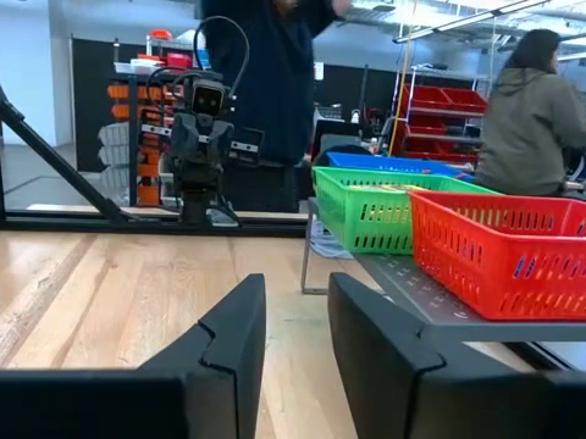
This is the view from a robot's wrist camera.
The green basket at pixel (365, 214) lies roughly 0.220 metres from the fingertips.
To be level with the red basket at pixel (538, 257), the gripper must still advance 0.100 metres.
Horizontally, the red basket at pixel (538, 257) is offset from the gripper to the right.
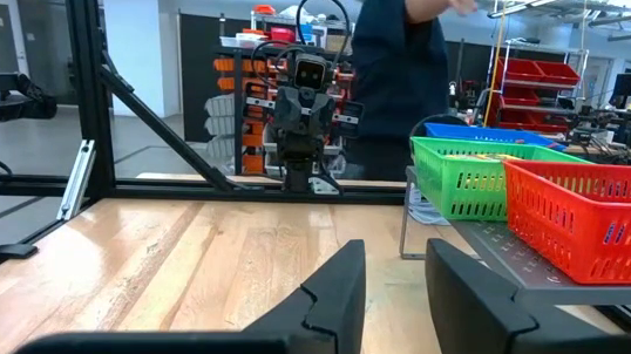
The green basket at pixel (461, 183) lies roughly 0.220 metres from the fingertips.
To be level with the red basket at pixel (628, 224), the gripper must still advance 0.100 metres.
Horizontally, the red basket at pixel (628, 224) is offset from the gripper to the right.
